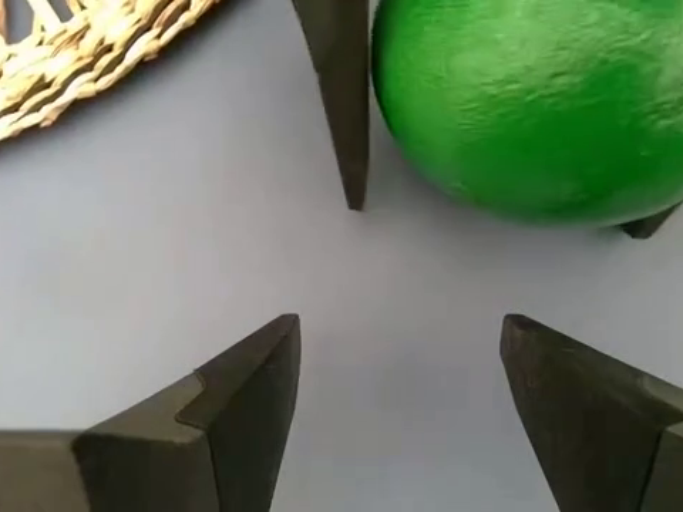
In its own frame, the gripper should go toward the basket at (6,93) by 12 centimetres left and 6 centimetres up.
